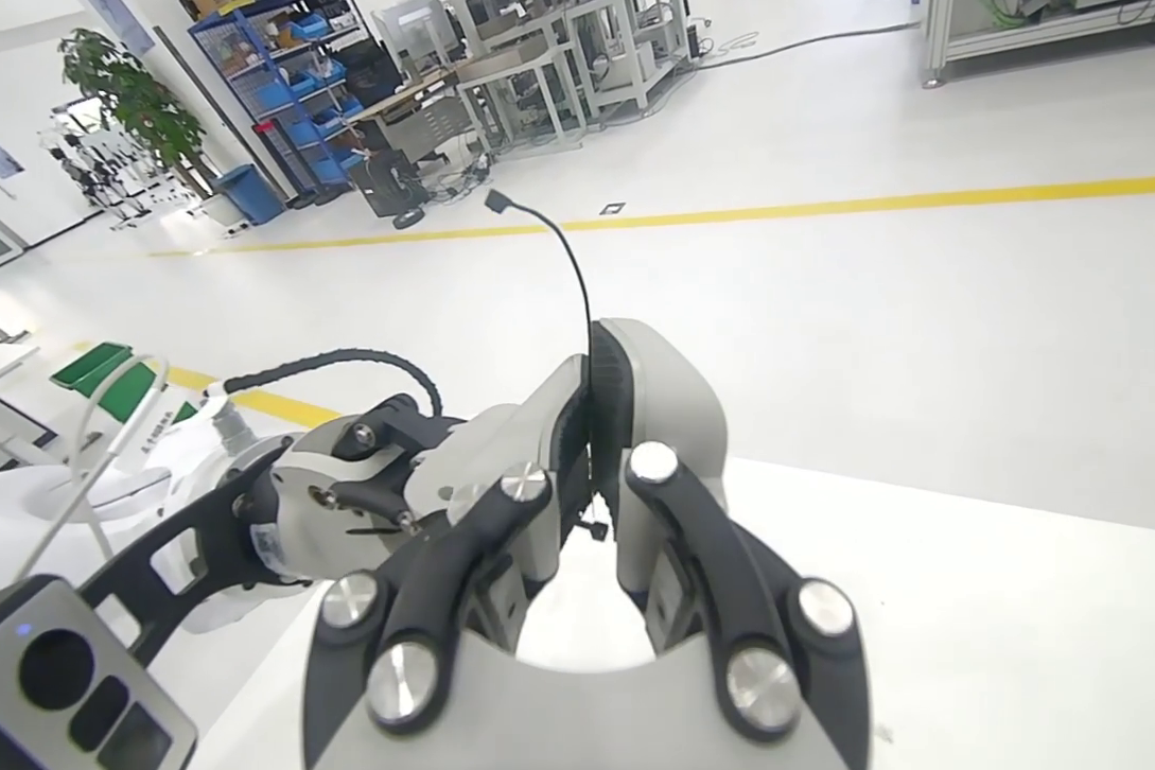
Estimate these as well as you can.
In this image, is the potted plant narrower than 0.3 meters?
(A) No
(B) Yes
A
